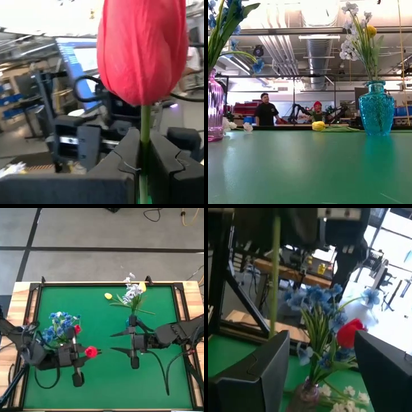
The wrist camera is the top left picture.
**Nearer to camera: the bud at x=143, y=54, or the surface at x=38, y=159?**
bud at x=143, y=54

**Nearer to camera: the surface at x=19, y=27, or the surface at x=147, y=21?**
surface at x=147, y=21

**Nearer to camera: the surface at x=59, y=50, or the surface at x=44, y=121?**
surface at x=59, y=50

